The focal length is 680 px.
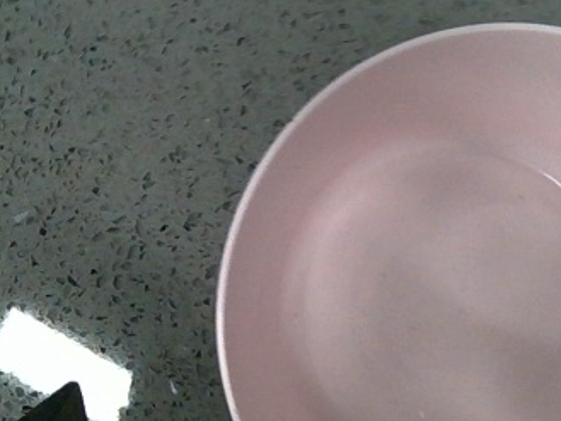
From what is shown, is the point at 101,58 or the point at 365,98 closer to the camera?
the point at 365,98

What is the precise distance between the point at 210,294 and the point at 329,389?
3.9cm

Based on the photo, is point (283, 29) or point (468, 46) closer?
point (468, 46)

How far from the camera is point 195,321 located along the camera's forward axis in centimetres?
17.2

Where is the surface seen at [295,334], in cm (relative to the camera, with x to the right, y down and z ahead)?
(0.4, 3.0, 16.3)

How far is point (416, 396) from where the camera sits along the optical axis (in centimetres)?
16.4

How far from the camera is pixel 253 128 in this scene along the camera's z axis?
0.581 feet

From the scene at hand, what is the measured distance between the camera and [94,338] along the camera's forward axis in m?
0.171

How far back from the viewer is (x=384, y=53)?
0.150 metres

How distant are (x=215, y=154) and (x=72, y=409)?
0.309 feet

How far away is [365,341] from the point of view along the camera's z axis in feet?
0.541

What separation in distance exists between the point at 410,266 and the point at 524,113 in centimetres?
4.6

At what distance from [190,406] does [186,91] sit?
8.1 centimetres

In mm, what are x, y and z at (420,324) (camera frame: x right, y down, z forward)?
(35, 28, 166)

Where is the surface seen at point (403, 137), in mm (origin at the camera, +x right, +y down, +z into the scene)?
(30, -18, 166)

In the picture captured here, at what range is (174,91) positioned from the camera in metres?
0.179

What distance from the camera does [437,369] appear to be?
0.542 feet

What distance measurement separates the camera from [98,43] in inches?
7.15

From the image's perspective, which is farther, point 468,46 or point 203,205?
point 203,205

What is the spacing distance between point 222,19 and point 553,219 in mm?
99

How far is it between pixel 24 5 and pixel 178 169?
60mm
